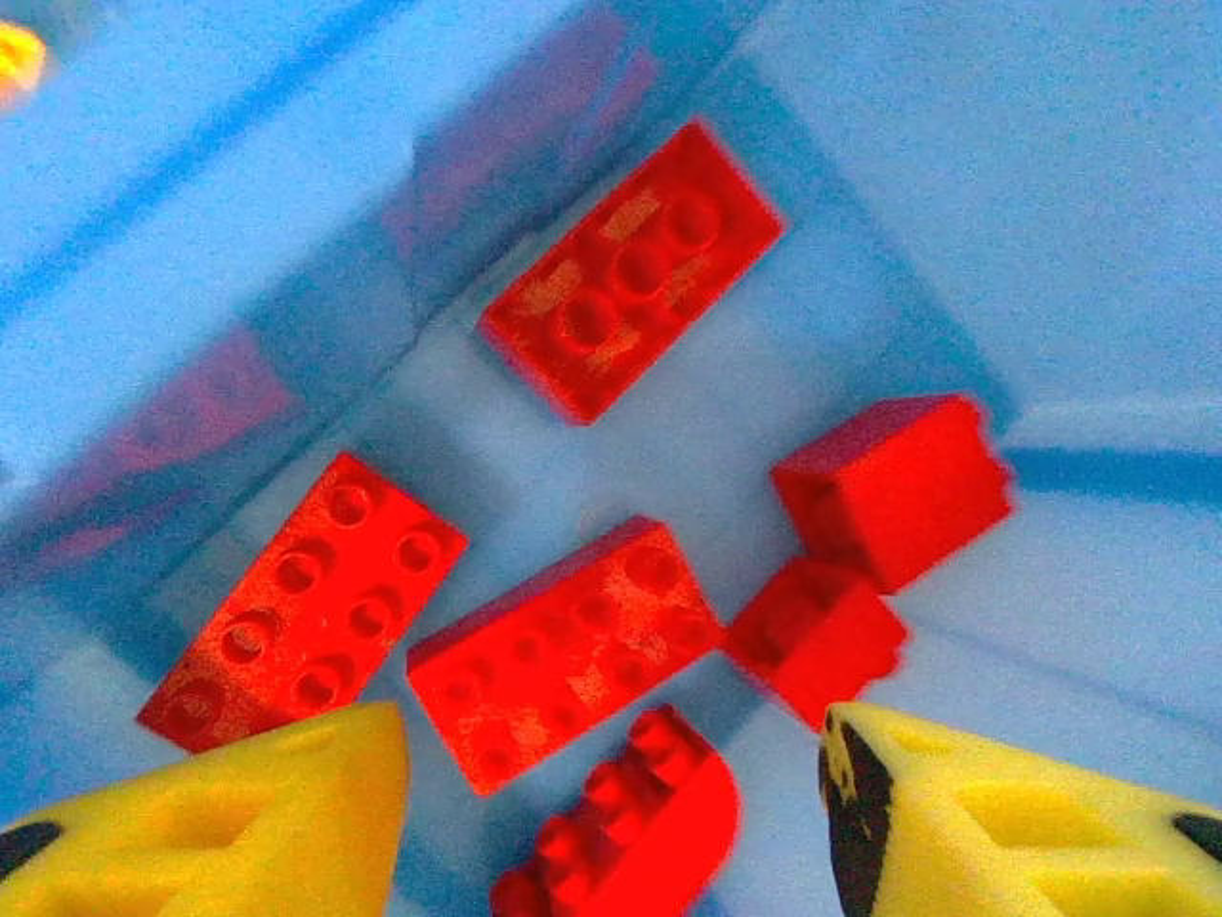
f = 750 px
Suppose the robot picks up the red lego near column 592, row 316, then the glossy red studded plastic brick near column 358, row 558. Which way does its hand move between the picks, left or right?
left
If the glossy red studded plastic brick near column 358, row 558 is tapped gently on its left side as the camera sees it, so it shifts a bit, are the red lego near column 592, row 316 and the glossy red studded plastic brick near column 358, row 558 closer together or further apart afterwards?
closer together
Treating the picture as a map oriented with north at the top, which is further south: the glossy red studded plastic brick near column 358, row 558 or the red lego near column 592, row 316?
the glossy red studded plastic brick
